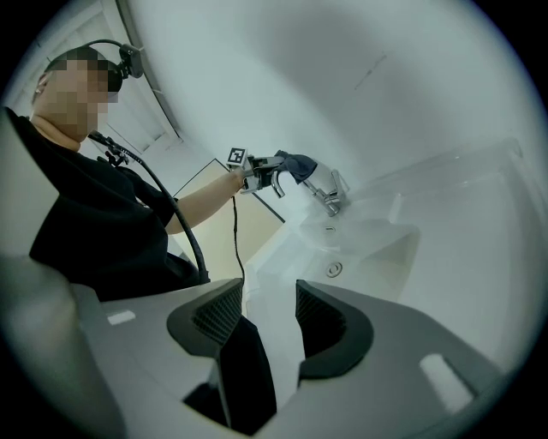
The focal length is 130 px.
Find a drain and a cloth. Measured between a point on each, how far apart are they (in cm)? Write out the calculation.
Drain: at (334, 270), depth: about 43.5 cm
Cloth: at (301, 166), depth: about 41.2 cm
Difference in the image plane: about 39.1 cm
Depth difference = 43.5 - 41.2 = 2.3 cm
Distance = sqrt(difference in the image plane^2 + depth difference^2) = sqrt(39.1^2 + 2.3^2) = 39.2 cm
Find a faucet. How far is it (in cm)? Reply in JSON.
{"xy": [330, 201], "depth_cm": 42.4}
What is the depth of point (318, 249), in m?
0.587
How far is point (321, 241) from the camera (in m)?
0.541
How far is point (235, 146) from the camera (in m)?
0.778
